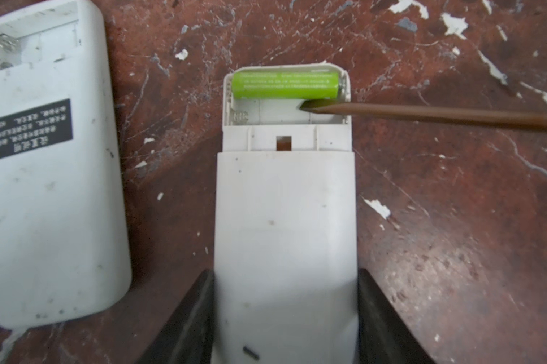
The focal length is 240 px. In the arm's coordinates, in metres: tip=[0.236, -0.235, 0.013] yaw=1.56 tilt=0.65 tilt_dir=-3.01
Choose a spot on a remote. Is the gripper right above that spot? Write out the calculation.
Remote: at (286, 231)
Going straight down, the gripper lands at: (285, 287)
Offset right in the image ≈ 0.002 m
Offset up in the image ≈ 0.022 m
Image right, in the arm's axes = (cos(yaw), sin(yaw)) = (cos(1.56), sin(1.56)) = (0.011, 1.000)
Image up, in the arm's axes = (-sin(yaw), cos(yaw)) = (-1.000, 0.011)
Move = offset right × image right + offset up × image up = 0.002 × (0.011, 1.000) + 0.022 × (-1.000, 0.011) = (-0.022, 0.002) m
Target = tip + move = (0.236, -0.235) + (-0.022, 0.002) = (0.214, -0.233) m
Length of the move = √((-0.022)² + 0.002²) = 0.022 m
Lined up (within 0.02 m)? 0.022 ≥ 0.02, so no
